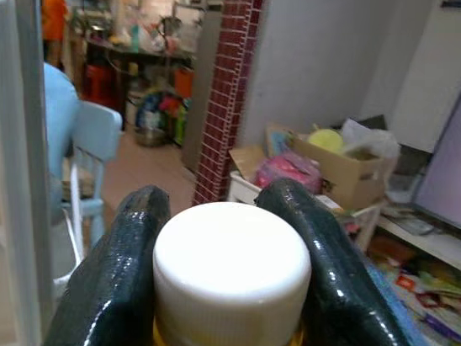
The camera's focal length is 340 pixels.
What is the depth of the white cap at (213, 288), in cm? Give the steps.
Physical size: about 2.7 cm
Endpoints: (156, 288), (306, 288)
Apparent size = 306 - 156 = 150 px
Distance = focal length * physical size / apparent size = 340 * 2.7 / 150 = 6.1 cm
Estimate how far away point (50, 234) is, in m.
0.615
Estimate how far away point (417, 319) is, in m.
1.265
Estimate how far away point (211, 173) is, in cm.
150.8
